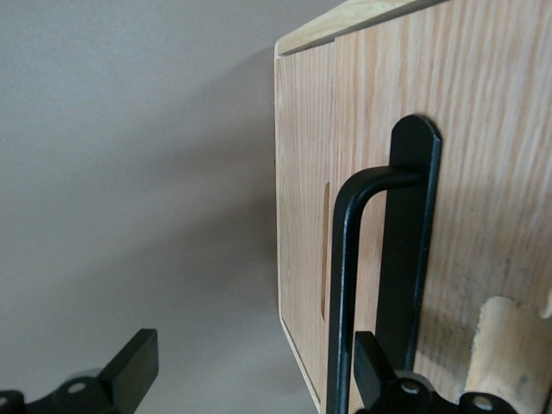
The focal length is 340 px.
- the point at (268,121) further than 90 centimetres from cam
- No.
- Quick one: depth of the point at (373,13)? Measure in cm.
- ~15.0 centimetres.
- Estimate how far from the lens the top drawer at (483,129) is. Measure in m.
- ~0.106 metres.
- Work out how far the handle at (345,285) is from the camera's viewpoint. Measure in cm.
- ~14.0 centimetres.
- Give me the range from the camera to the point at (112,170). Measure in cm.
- ~33.6 centimetres.
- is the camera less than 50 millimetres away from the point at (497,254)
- No.
